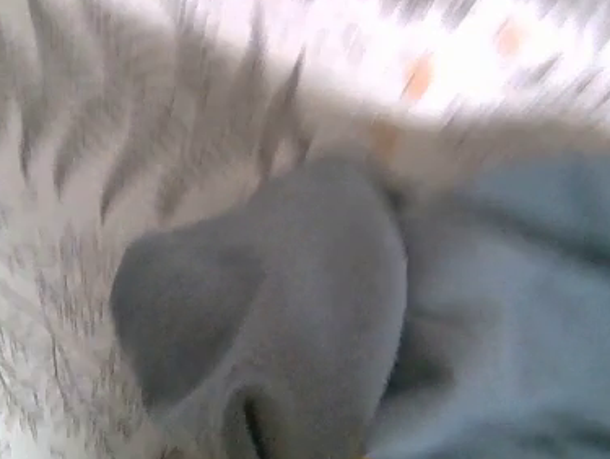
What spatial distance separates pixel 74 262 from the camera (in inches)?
8.82

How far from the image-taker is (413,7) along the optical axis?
302mm

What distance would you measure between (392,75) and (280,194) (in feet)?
0.279

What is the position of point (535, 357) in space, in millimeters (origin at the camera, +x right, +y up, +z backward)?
(96, -53, -267)

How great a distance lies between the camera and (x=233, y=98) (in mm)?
259

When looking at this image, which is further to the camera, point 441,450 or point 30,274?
point 441,450

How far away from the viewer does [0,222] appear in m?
0.217

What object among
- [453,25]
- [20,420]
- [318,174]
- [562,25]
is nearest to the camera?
[20,420]

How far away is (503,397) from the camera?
0.850ft

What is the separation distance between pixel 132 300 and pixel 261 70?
0.110 metres

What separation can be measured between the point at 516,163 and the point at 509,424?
119mm

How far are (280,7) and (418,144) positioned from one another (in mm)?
85

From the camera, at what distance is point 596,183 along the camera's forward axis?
0.296m

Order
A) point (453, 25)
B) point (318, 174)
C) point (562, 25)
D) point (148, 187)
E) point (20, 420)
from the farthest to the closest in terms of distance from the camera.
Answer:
point (562, 25), point (453, 25), point (318, 174), point (148, 187), point (20, 420)

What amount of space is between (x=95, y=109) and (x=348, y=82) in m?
0.110

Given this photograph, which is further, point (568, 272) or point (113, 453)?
point (568, 272)

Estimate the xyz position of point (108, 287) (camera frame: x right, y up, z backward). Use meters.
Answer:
(-0.072, -0.021, -0.227)

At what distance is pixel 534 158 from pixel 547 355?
0.310 feet

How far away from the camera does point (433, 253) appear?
266mm

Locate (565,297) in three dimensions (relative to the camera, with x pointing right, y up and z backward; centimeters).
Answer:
(11.2, -2.9, -27.6)

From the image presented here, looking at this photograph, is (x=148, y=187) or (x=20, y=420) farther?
(x=148, y=187)

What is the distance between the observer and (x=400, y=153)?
0.285 m

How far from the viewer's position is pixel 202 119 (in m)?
0.252
